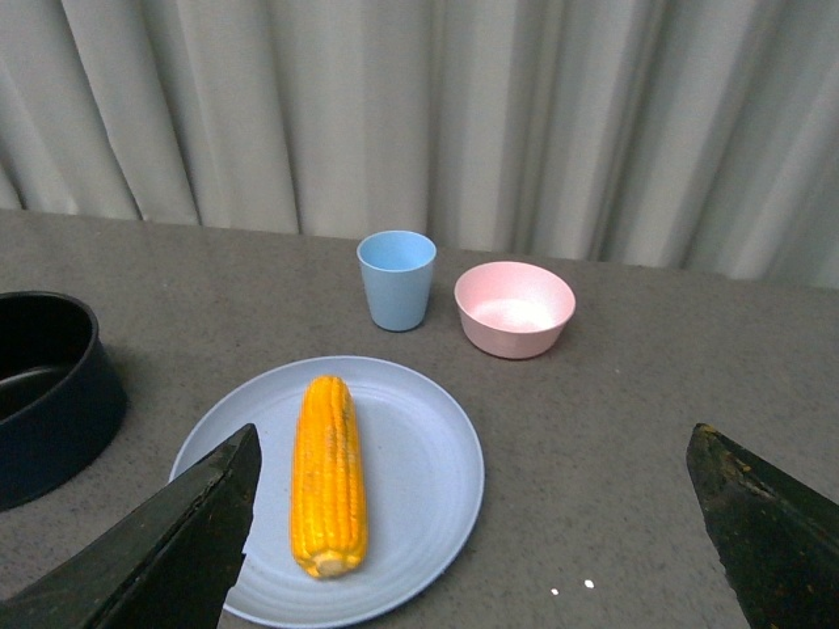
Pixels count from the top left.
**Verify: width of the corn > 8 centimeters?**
No.

